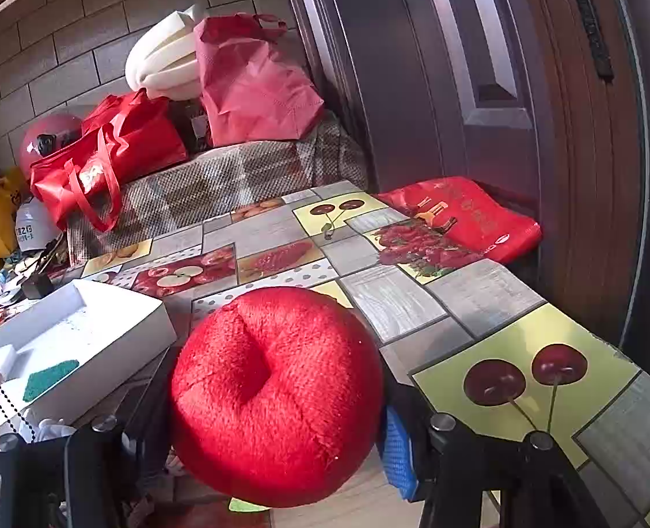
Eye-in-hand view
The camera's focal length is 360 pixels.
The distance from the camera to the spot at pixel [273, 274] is 39.8 centimeters.
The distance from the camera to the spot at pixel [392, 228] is 43.2 centimeters.
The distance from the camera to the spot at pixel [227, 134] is 73.0 centimeters.
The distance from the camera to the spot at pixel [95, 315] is 38.9 centimeters.
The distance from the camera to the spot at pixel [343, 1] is 62.9 centimeters.
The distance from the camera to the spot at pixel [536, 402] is 16.8 centimeters.
